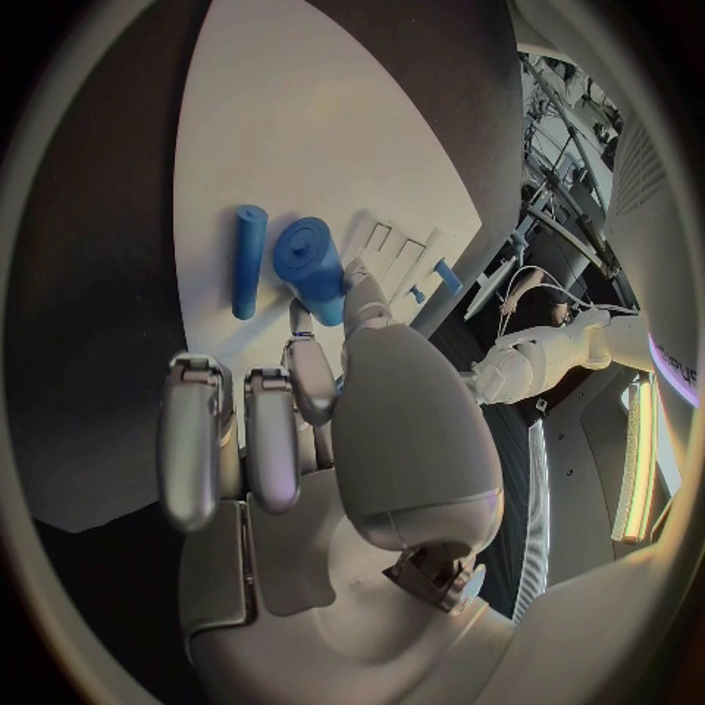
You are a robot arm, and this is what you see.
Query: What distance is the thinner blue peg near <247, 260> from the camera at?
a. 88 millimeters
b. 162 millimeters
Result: a
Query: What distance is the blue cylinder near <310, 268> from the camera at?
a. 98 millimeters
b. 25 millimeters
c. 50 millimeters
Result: a
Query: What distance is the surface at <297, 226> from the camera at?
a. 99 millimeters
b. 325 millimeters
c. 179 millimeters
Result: a
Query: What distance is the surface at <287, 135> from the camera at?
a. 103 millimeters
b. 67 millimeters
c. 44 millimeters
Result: b
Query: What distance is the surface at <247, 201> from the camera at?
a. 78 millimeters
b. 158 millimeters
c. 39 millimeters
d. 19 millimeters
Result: a
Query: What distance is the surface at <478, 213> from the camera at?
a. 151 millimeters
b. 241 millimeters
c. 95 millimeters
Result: b
